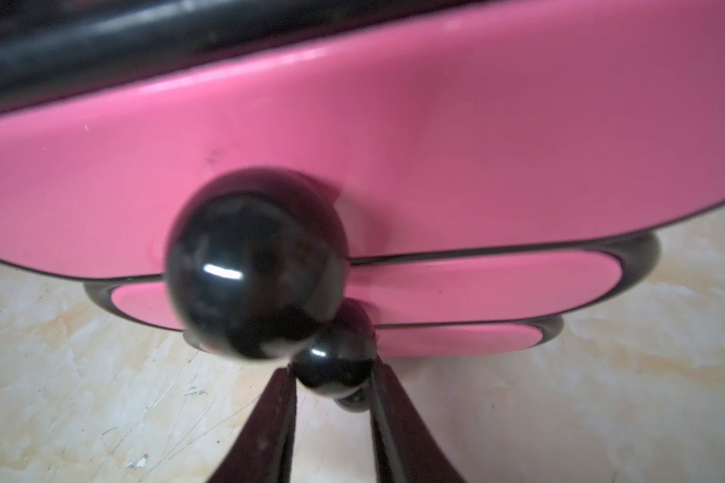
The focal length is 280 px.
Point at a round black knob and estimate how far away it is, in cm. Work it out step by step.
Location: (331, 367)
Edges: (311, 389), (370, 323)
Size in pixels = √((370 − 311)² + (389 − 323)²) = 89 px
Real size ≈ 2.7 cm
Distance from the camera = focal length × real size / size in pixels = 280 × 2.7 / 89 = 8.5 cm
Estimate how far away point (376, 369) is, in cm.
9.1
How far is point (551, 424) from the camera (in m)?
0.148
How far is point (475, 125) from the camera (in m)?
0.044
